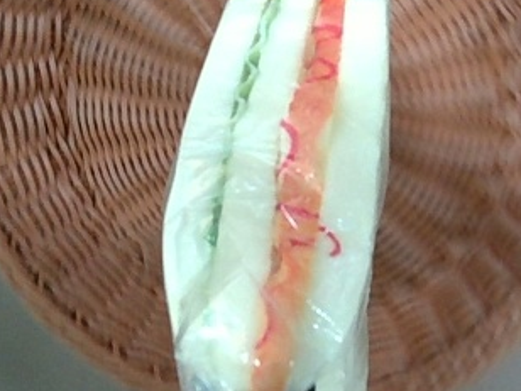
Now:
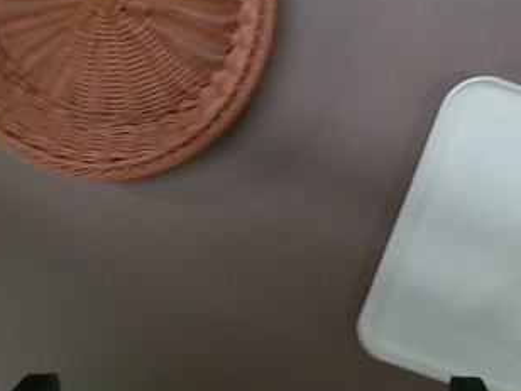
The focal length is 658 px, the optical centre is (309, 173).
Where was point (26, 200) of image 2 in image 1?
[20, 336]
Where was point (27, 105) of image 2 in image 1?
[76, 225]
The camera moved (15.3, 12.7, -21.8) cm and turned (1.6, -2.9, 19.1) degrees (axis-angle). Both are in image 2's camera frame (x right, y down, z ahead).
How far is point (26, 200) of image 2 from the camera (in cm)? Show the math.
Same point in image 1: (20, 336)
Lens distortion: small
With the camera's turn undone = (20, 336) rotated by (-1.6, 2.9, -19.1) degrees = (127, 432)
Disparity in y = 432 - 200 = 232 px
Pixels from centre = 432 - 173 = 259 px
Depth = (focal length * move down - pixels from centre * move ahead) / disparity = (658 * 12.7 - 259 * (-21.8)) / 232 = (8356.6 - (-5646.2)) / 232 = 14002.8 / 232 = 60.4 cm
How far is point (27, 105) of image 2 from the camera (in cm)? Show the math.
Same point in image 1: (76, 225)
Lens distortion: small
With the camera's turn undone = (76, 225) rotated by (-1.6, 2.9, -19.1) degrees = (144, 309)
Disparity in y = 309 - 105 = 204 px
Pixels from centre = 309 - 173 = 136 px
Depth = (focal length * move down - pixels from centre * move ahead) / disparity = (658 * 12.7 - 136 * (-21.8)) / 204 = (8356.6 - (-2964.8)) / 204 = 11321.4 / 204 = 55.5 cm
